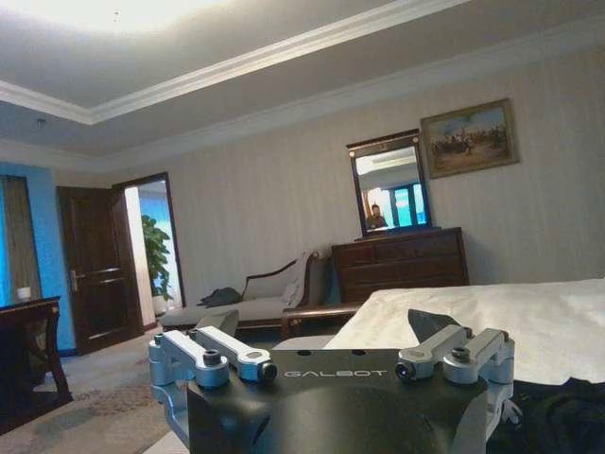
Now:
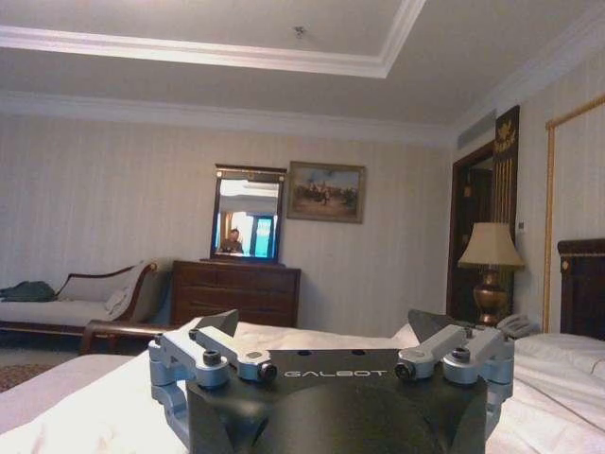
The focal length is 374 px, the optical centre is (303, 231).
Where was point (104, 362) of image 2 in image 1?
[306, 342]
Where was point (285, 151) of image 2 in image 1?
[413, 111]
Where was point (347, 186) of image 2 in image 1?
[491, 126]
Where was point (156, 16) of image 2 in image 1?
[265, 24]
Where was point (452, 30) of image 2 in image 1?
out of view
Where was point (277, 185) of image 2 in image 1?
[413, 149]
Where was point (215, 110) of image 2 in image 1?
[332, 93]
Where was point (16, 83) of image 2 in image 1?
[172, 129]
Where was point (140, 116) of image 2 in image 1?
[269, 123]
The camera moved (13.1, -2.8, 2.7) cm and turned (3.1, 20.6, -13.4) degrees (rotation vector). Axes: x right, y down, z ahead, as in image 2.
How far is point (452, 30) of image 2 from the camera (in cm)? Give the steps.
Same point in image 1: out of view, so can't triangulate
Depth: about 233.5 cm
